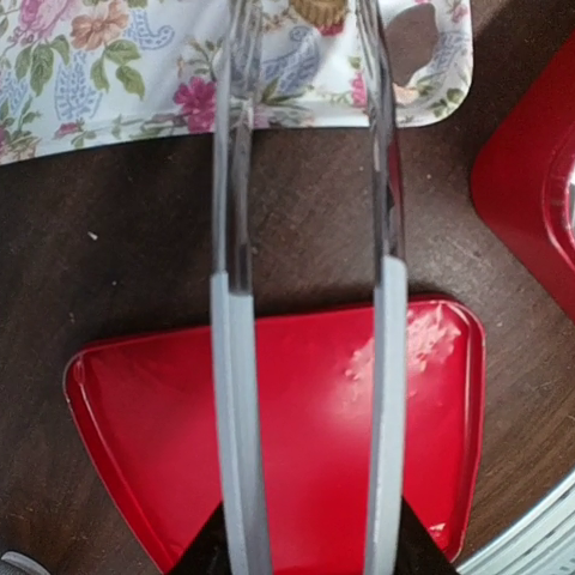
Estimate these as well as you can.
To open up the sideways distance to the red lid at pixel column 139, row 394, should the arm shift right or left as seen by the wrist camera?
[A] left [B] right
B
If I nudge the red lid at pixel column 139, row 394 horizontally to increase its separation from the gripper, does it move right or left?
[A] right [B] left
B
